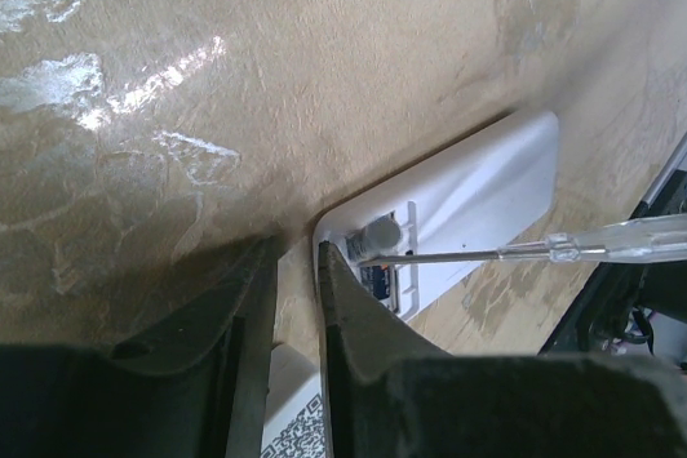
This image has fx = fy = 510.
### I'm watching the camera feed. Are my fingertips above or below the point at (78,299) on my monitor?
In the shot, the fingertips are above the point at (78,299).

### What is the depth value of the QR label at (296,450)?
Roughly 0.153 metres from the viewpoint.

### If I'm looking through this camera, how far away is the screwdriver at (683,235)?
Roughly 0.146 metres.

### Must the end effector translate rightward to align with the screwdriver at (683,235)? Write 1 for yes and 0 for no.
1

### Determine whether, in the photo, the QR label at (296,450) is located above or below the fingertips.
The QR label at (296,450) appears below the fingertips in the photo.

